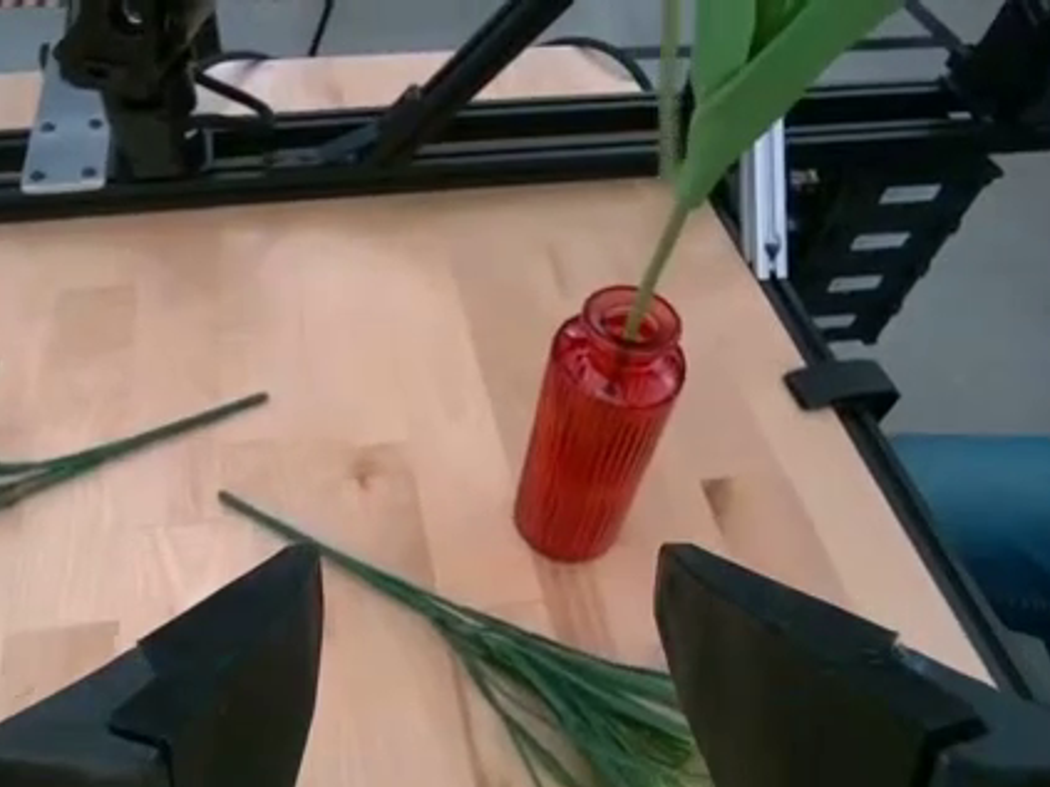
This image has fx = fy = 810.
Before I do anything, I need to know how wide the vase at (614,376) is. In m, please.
0.048 m
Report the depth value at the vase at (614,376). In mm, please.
291 mm
